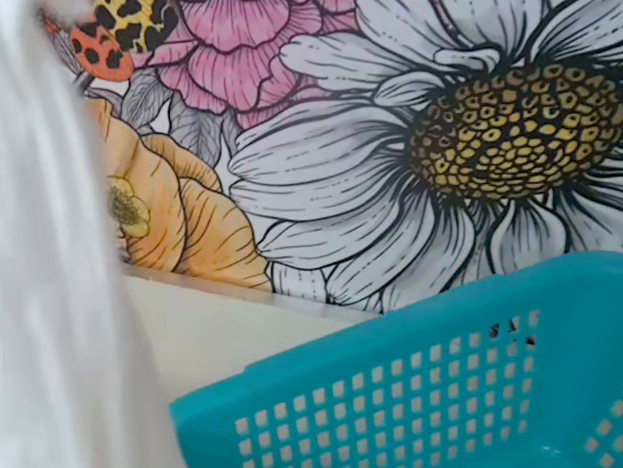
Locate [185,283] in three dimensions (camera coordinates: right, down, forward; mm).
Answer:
(-108, 39, 554)

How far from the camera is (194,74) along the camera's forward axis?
0.459m

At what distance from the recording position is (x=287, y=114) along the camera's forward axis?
18.09 inches

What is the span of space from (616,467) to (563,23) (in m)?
0.212

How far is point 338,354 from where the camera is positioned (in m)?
0.334

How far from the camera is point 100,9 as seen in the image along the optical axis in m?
0.452

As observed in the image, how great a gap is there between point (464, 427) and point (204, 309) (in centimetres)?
20.8

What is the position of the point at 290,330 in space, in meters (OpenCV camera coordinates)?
(-0.017, 0.069, 0.494)

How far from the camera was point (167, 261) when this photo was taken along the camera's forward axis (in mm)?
567

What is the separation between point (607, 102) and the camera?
0.413 meters

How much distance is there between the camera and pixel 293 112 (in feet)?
1.501

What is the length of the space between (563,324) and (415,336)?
8.0 centimetres

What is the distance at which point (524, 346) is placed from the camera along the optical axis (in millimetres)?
385

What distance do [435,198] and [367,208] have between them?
0.043 metres

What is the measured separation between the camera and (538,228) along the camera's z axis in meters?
0.461

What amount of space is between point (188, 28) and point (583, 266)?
0.857 ft

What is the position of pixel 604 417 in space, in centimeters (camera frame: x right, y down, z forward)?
(14.5, 9.4, 39.4)

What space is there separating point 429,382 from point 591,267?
9.0cm
